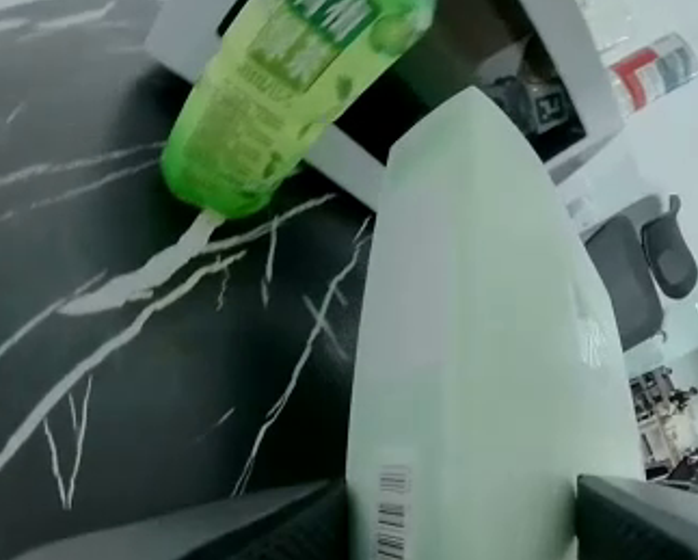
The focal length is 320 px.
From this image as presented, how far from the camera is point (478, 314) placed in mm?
79

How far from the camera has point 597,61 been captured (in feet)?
0.618

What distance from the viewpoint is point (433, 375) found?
0.252 ft

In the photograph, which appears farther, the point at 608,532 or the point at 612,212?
the point at 612,212

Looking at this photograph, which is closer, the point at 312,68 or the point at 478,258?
the point at 478,258

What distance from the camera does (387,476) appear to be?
7.6cm

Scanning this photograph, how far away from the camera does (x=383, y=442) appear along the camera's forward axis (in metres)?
0.082

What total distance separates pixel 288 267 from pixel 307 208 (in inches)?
2.73

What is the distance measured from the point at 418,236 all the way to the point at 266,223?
0.530ft

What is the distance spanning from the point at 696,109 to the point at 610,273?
46.3 centimetres

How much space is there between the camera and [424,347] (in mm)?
83

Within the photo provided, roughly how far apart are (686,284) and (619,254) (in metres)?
0.338

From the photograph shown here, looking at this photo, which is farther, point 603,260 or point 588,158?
point 603,260

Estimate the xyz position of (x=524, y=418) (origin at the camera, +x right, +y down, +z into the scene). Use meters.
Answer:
(0.045, 0.038, 0.074)

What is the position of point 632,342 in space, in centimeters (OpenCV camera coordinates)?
(90.3, 18.8, 77.5)

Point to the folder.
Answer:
[472,429]

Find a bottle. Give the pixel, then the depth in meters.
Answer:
(299, 48), 0.142 meters

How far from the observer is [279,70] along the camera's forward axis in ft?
0.492

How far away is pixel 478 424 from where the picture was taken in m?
0.065
